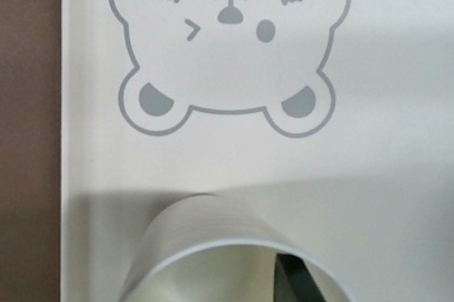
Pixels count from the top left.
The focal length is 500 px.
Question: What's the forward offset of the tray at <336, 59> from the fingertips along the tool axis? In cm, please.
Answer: 6 cm or so.

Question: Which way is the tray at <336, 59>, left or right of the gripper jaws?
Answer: Right, as far as I can tell.

